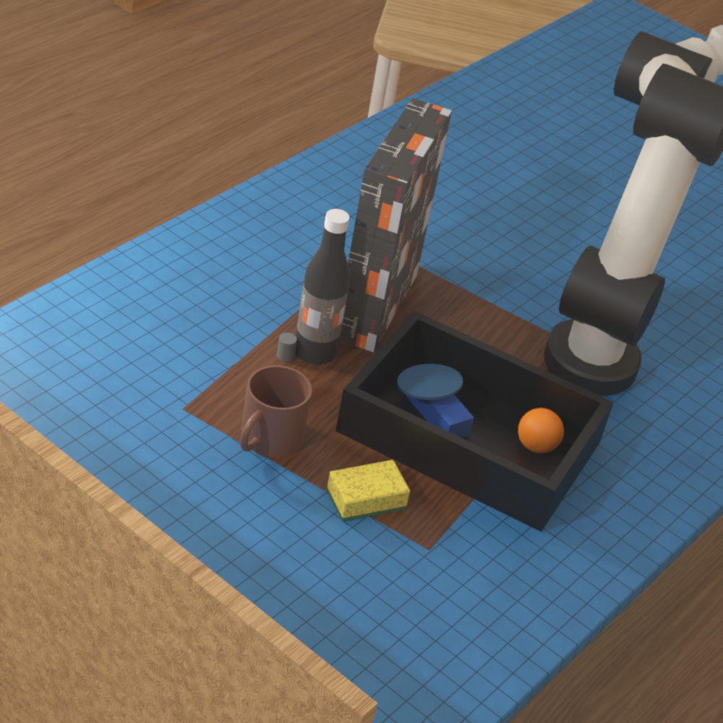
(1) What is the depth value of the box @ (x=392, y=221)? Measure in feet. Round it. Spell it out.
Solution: seven feet
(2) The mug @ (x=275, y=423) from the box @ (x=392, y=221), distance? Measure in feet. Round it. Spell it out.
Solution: one foot
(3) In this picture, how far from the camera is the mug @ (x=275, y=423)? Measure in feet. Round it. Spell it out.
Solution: seven feet
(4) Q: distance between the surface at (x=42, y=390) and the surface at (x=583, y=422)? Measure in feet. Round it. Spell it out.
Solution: two feet
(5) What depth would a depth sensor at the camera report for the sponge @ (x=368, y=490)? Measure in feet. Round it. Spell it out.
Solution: six feet
